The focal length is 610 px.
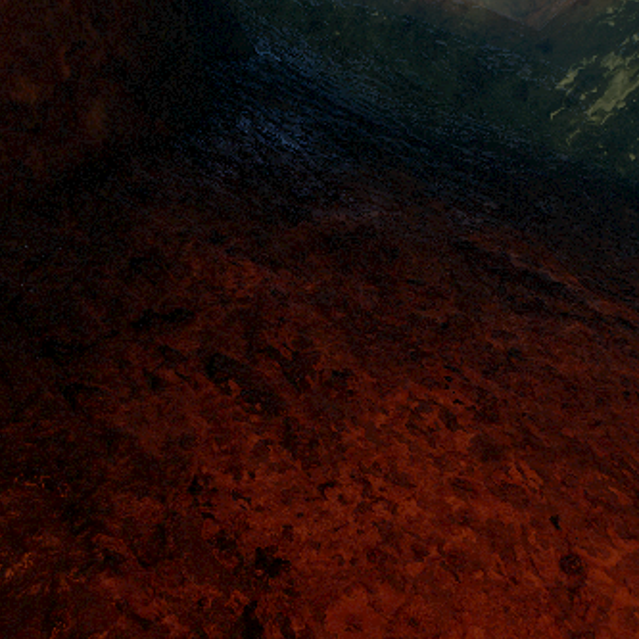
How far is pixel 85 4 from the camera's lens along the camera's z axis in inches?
96.8

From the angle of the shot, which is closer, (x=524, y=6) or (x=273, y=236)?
(x=273, y=236)

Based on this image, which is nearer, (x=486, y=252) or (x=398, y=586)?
(x=398, y=586)

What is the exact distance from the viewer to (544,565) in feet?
5.70

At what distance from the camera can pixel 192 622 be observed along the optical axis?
1262mm

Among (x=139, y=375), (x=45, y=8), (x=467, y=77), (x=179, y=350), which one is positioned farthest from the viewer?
(x=467, y=77)

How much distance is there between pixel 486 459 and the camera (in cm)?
203

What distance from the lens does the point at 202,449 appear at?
1661 mm

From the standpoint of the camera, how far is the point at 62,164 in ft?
7.83

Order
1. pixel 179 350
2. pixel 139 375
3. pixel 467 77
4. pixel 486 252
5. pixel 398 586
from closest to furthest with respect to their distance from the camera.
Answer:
pixel 398 586 < pixel 139 375 < pixel 179 350 < pixel 486 252 < pixel 467 77

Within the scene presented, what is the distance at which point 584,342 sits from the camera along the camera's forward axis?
2730mm

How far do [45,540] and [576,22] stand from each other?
8.71m

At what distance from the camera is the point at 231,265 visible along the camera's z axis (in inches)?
93.3

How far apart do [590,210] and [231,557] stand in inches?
138

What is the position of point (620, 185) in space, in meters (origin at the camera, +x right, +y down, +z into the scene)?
(2.12, -0.91, 4.74)

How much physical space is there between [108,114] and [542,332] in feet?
6.61

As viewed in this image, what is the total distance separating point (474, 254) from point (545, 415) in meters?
1.10

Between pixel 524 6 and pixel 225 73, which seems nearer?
pixel 225 73

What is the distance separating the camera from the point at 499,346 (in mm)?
2544

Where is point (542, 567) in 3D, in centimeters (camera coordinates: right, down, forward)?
(63, 71, 171)

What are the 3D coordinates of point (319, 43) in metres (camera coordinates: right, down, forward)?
(-0.03, -2.26, 5.54)

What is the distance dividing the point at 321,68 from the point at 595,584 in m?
4.33

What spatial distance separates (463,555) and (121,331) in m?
1.21
